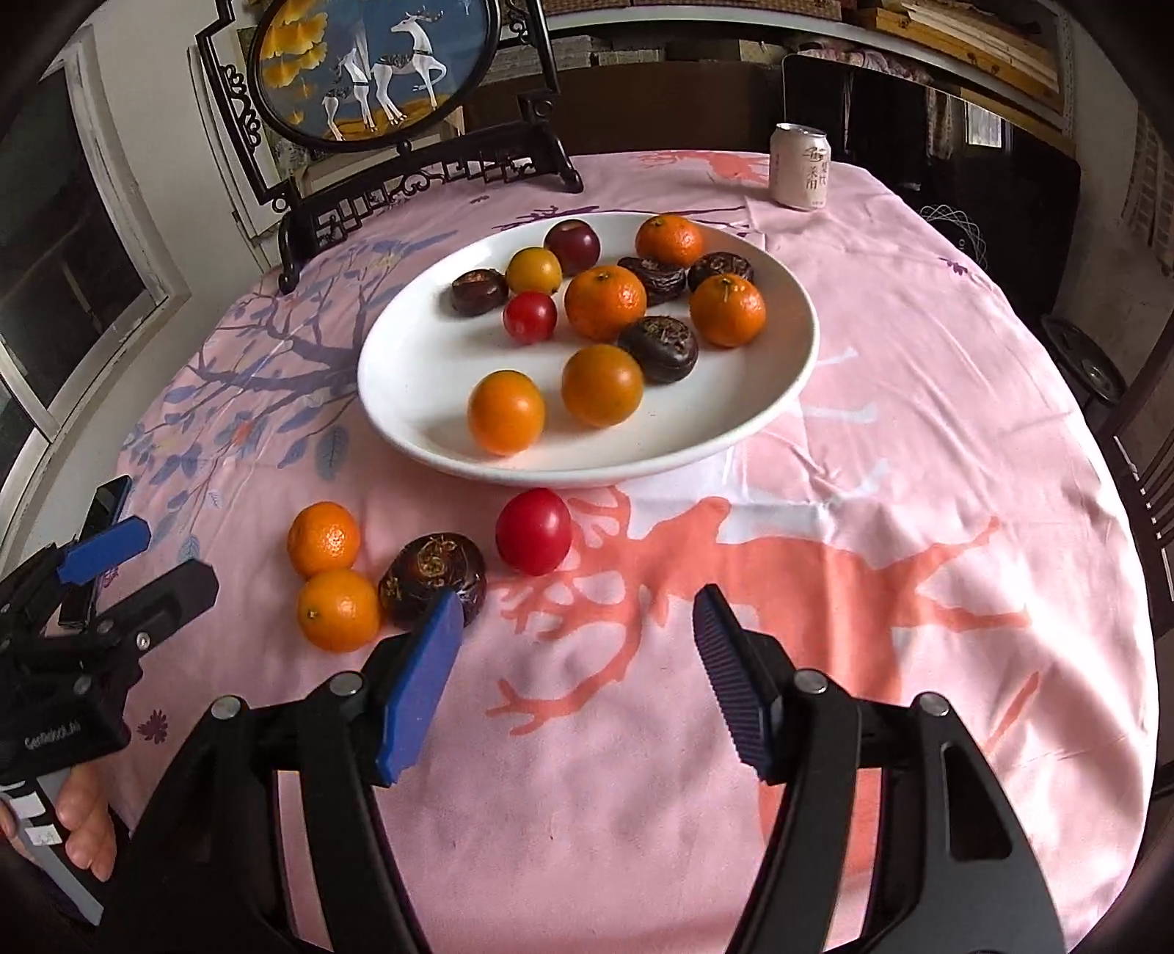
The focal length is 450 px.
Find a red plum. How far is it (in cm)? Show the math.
Location: (534, 530)
Edge pixels: (534, 489), (534, 577)
Apparent size = 577 - 489 = 88 px
Physical size ≈ 3.3 cm
Depth = focal length × physical size / apparent size = 450 × 3.3 / 88 = 16.9 cm
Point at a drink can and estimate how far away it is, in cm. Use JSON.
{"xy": [800, 166], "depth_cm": 32.7}
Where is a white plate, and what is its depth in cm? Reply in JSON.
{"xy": [412, 419], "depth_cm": 22.0}
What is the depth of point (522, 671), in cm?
15.4
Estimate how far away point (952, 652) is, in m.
0.12
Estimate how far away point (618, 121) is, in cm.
87.0
